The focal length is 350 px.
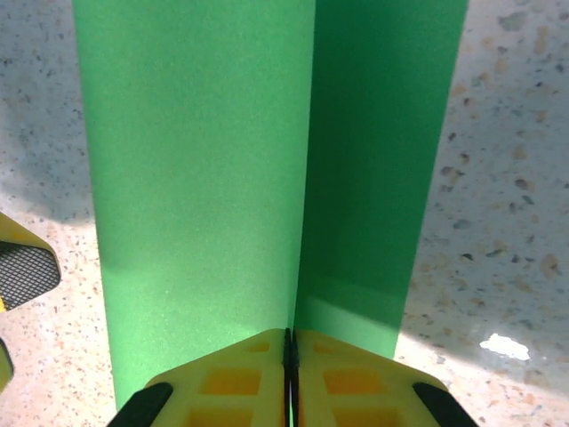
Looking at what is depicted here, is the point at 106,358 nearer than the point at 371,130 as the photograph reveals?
No

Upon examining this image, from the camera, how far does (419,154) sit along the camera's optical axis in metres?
0.083

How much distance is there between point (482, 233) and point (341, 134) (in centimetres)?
4.1

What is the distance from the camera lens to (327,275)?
102 mm

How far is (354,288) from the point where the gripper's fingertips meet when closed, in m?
0.024

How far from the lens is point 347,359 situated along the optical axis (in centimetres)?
7.2

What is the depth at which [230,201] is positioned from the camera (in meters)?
0.108

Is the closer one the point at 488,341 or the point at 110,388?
the point at 488,341

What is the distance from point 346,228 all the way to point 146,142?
69 millimetres

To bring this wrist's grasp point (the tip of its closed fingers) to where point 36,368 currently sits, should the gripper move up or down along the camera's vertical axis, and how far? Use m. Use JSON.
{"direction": "down", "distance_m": 0.067}

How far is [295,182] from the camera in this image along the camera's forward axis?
0.328 feet

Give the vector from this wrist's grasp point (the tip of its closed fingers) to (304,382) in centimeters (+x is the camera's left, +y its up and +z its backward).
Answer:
(-0.2, 0.4, 3.0)

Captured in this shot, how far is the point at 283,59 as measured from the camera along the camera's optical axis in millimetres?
92

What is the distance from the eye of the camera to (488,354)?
0.088 m

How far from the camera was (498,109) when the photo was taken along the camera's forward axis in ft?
0.241

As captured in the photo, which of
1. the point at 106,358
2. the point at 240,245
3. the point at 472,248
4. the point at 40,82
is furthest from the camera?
the point at 106,358

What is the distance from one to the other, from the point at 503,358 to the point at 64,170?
17.7cm

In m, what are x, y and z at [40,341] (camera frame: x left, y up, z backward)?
(0.153, -0.077, -0.214)

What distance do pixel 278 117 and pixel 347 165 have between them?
0.92 inches

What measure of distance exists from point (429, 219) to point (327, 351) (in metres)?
0.041

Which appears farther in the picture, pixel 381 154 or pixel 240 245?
pixel 240 245

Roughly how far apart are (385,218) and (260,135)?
42mm

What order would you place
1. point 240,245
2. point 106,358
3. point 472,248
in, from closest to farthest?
point 472,248
point 240,245
point 106,358

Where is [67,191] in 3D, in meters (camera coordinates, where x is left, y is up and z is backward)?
(0.100, 0.012, -0.158)

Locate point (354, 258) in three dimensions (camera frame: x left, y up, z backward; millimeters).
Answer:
(-19, -12, -97)

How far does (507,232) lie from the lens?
0.259ft

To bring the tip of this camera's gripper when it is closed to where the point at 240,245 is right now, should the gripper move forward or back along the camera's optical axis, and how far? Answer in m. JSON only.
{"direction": "forward", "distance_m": 0.018}
